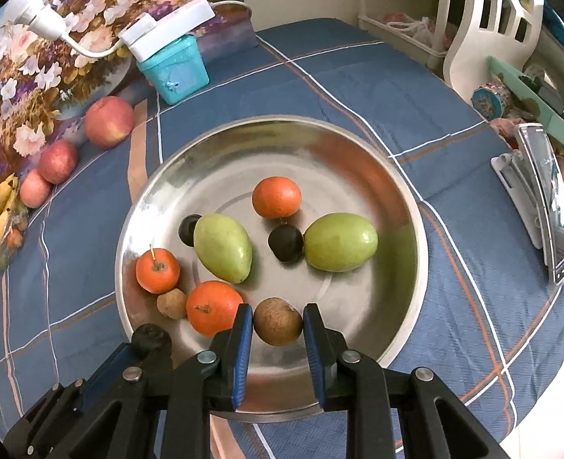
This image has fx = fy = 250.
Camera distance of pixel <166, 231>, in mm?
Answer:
It's about 206 mm away.
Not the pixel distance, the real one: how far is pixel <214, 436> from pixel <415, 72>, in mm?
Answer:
Close to 479 mm.
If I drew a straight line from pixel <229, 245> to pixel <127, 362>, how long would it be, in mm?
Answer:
104 mm or so.
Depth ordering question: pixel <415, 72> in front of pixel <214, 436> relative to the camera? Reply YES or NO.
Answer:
NO
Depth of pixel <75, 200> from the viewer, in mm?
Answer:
Around 252 mm.
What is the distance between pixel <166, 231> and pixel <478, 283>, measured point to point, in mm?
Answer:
Straight line: 277 mm.
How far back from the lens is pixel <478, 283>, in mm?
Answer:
The depth is 151 mm.
